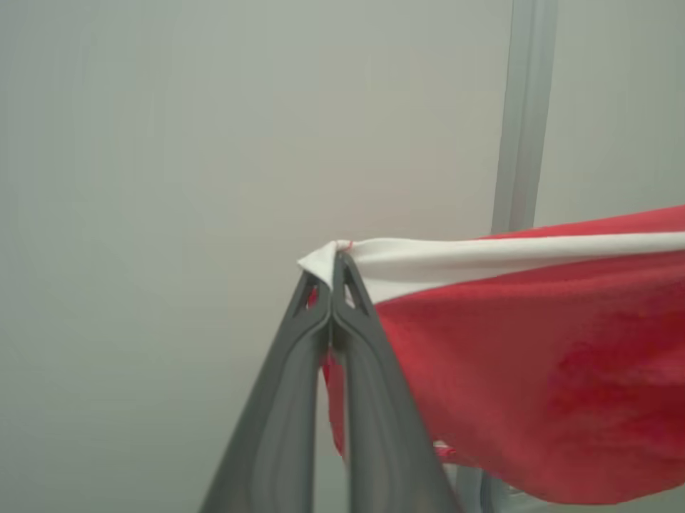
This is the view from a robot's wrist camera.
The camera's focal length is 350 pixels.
Give me the range from the camera to the spot at pixel (79, 360). (in inches)
13.1 in
Distance of the spot at pixel (16, 395) from the lens? (in inches)
12.7 in
how far between the spot at pixel (86, 144) and the spot at pixel (79, 360)
(in inches)
8.5 in
What's the distance from my viewpoint to the spot at pixel (115, 256)? (in inches)
12.4 in
Give me the range from the camera to the spot at pixel (86, 144). (in inches)
10.8 in
How far back from the lens is the spot at pixel (334, 62)? (in inches)
13.0 in
How far would I have to move to get from the spot at pixel (122, 314) to the spot at pixel (138, 167) in a straight line? (in inches)
5.8 in
